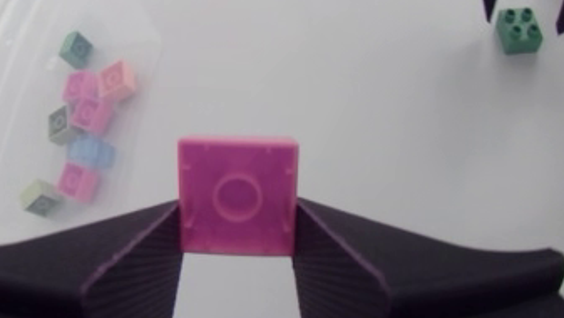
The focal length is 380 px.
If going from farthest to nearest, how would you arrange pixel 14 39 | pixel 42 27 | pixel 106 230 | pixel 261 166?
pixel 42 27 > pixel 14 39 > pixel 261 166 > pixel 106 230

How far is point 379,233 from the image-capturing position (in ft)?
0.238

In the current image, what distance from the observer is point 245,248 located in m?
0.098

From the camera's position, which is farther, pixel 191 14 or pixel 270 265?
pixel 191 14

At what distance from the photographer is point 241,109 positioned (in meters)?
0.307

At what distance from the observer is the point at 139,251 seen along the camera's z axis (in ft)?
0.214

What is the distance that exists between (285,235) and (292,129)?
19.6cm

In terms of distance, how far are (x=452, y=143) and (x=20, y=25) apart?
28.8 centimetres

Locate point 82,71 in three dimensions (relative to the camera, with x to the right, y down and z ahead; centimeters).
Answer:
(-15.0, -6.4, 25.2)

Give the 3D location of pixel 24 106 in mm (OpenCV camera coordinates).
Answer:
(-153, -28, 188)

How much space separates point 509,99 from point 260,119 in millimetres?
197

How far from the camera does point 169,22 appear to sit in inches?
14.34

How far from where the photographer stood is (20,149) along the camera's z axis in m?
0.190

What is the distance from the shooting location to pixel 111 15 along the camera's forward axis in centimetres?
27.7

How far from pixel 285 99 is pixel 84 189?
0.179 m

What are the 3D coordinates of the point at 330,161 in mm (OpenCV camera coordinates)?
(35, 2, 274)

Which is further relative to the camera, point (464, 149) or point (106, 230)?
point (464, 149)

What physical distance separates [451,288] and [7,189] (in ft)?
0.748

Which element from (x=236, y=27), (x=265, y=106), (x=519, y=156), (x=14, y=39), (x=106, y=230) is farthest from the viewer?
(x=236, y=27)

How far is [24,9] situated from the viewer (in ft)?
0.555

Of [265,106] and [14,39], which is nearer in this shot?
[14,39]

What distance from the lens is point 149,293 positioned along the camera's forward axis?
0.233 ft

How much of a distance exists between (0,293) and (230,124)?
274 millimetres
